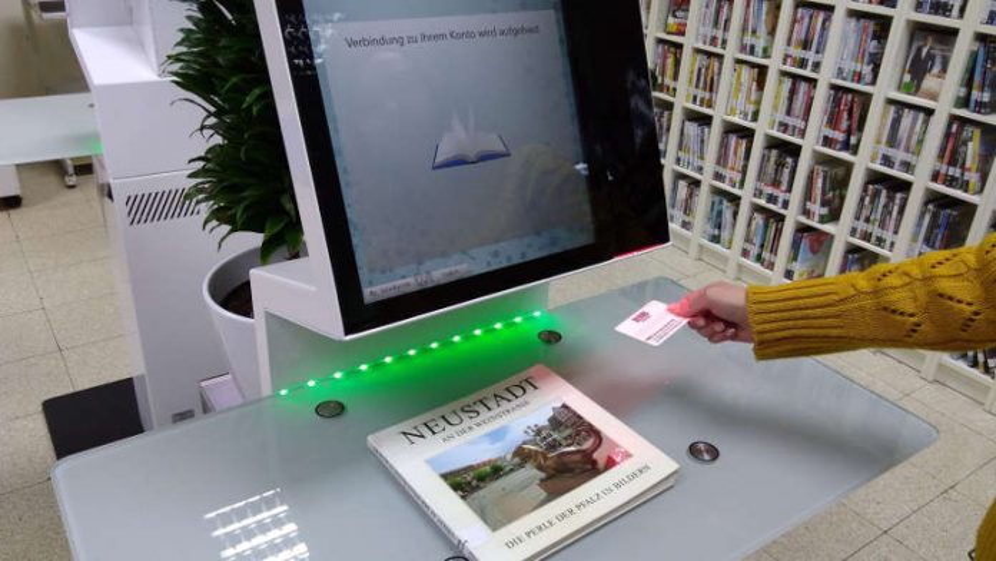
the dvd case on shelf at (880, 212) overall length: 0.17 meters
the dvd case on shelf at (880, 212) width (real): 0.11 meters
the white plastic card z-depth: 1.37 meters
